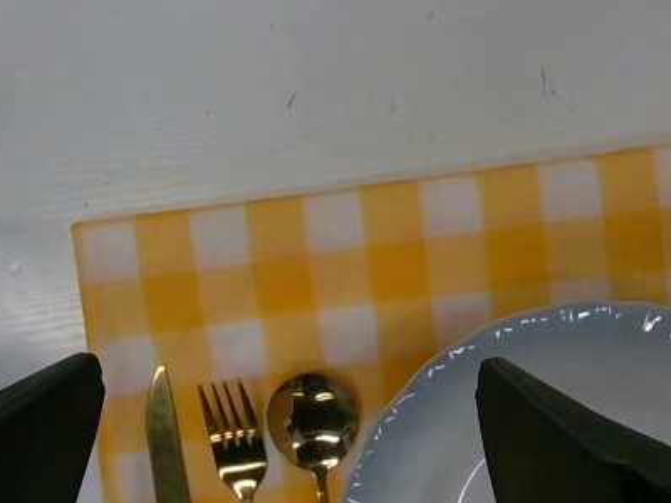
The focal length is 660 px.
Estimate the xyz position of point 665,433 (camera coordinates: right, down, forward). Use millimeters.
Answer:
(139, 77, 277)

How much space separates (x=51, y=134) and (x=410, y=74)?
17.2cm

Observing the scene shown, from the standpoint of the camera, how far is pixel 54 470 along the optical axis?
0.12 metres

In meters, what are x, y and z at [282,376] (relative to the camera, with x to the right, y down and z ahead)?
(-0.024, 0.056, 0.293)

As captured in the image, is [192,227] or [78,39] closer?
[192,227]

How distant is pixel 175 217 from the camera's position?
293 millimetres

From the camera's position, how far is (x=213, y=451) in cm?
29.1

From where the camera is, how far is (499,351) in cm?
26.1

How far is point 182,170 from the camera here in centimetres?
30.8

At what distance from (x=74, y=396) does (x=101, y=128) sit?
0.680 feet

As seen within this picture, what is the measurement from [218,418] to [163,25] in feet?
0.61

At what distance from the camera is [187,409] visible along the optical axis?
294 mm

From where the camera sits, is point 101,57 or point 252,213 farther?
point 101,57

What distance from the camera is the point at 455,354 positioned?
0.852 feet

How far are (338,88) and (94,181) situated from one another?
0.12 m

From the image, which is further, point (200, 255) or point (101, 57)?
point (101, 57)

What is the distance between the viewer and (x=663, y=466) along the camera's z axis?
0.08m

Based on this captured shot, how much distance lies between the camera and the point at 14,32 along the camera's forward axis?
315 millimetres

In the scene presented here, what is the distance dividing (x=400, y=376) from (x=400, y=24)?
0.16m

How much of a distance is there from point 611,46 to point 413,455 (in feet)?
0.67

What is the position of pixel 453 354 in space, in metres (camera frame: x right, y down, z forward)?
(0.046, 0.041, 0.260)
